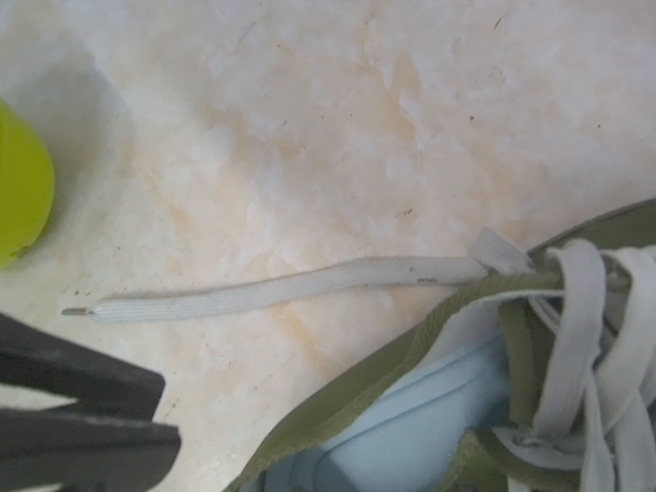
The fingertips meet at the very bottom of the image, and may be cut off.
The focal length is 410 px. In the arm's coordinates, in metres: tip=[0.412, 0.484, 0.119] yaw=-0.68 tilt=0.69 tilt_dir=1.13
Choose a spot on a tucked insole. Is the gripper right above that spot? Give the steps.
Tucked insole: at (371, 476)
Spot straight below the gripper: (422, 424)
Error right in the picture ≈ -0.023 m
Error up in the picture ≈ -0.021 m
Picture right, in the arm's axes = (cos(yaw), sin(yaw)) = (cos(-0.68), sin(-0.68)) = (0.778, -0.629)
Picture up, in the arm's axes = (-sin(yaw), cos(yaw)) = (0.629, 0.778)
Move = error right · picture right + error up · picture up = -0.023 · (0.778, -0.629) + (-0.021) · (0.629, 0.778) = (-0.031, -0.002) m
New position = tip + move = (0.412, 0.484) + (-0.031, -0.002) = (0.381, 0.482) m
Length of the move = √((-0.031)² + (-0.002)²) = 0.031 m
Lined up (within 0.02 m)? 0.031 ≥ 0.02, so no
